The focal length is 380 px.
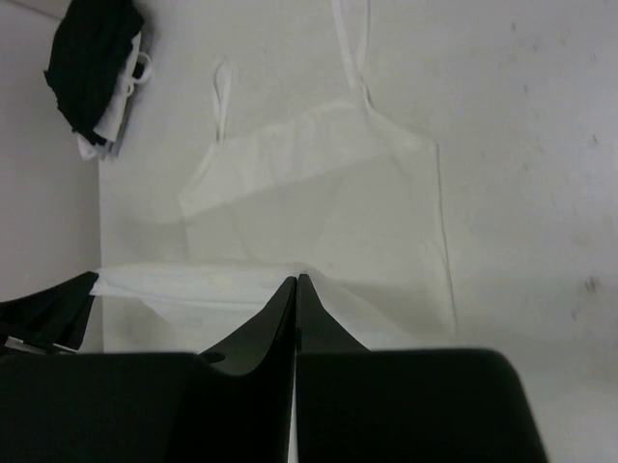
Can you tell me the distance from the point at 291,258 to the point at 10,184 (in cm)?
59.2

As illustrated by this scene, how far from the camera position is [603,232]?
201mm

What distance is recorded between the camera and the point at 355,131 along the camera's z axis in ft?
1.008

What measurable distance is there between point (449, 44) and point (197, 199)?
0.324m

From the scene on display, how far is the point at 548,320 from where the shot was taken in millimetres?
218

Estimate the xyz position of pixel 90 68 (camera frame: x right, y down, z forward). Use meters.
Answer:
(-0.317, -0.239, 0.539)

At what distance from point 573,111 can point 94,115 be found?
23.61 inches

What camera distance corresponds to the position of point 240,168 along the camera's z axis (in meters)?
0.408

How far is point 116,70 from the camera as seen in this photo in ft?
1.749

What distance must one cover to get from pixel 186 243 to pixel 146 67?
27.5 centimetres

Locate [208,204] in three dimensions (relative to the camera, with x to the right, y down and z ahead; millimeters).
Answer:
(-121, -37, 450)

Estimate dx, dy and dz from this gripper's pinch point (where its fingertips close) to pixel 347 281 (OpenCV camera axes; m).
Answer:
(0.035, 0.019, 0.165)

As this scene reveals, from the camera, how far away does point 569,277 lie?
0.211 meters

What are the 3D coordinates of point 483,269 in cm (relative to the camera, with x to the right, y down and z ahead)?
(11.1, 2.2, 24.2)

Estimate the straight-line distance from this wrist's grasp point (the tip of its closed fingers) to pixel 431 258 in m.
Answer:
0.147

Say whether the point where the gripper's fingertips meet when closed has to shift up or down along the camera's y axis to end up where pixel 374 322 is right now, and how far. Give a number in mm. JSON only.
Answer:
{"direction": "down", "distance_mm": 49}

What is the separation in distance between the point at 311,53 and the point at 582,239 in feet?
0.850

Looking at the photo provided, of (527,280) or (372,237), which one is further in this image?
(372,237)

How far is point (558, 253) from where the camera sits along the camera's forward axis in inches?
8.44

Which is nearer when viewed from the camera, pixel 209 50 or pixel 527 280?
pixel 527 280

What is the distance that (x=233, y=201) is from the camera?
41.6 centimetres

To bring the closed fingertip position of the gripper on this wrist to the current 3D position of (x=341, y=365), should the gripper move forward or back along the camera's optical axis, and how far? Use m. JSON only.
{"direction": "back", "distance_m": 0.116}

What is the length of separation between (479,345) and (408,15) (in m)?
0.237

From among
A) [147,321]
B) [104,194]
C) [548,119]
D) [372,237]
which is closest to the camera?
[548,119]

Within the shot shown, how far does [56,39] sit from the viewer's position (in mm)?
573

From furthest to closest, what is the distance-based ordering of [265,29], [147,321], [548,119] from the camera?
[147,321]
[265,29]
[548,119]

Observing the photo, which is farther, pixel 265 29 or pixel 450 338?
pixel 265 29
